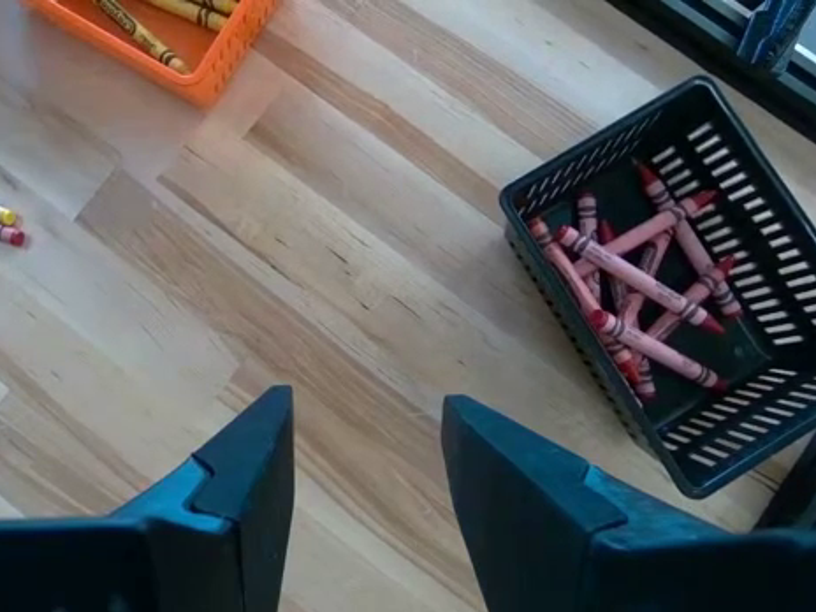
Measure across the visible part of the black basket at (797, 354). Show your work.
True size ~ 15.4 cm
Edge pixels: (600, 132), (793, 439)
Size in the image = sqrt((793 - 600)**2 + (439 - 132)**2) = 363 px
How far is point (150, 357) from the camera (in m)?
0.294
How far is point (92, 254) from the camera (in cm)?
30.0
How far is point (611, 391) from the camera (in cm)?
27.4
